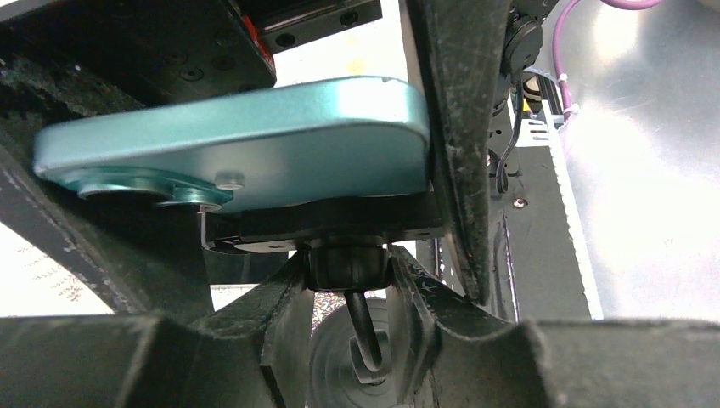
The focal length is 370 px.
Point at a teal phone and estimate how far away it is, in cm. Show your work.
Pixel: (255, 144)
Opposite edges: (34, 171), (427, 130)
Size in the image = √((427 − 34)² + (171 − 130)²) = 395 px
True size ≈ 7.0 cm
Distance from the camera = focal length × true size ÷ size in the image = 370 × 7.0 ÷ 395 = 6.6 cm
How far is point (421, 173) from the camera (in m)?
0.086
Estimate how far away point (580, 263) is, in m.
0.314
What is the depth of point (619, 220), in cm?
33.2
